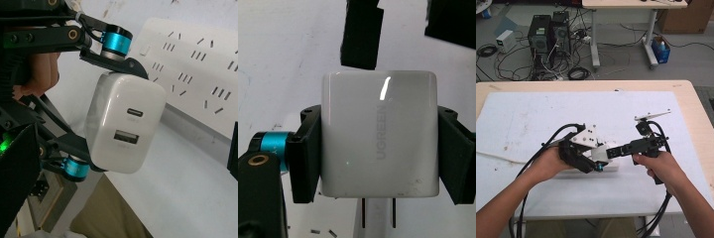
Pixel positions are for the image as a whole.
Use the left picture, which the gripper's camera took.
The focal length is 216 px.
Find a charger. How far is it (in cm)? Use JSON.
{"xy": [124, 123], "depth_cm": 10.1}
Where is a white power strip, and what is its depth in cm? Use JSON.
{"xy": [223, 59], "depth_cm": 19.4}
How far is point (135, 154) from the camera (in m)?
0.10
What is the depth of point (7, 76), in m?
0.14
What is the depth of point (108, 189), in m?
0.47
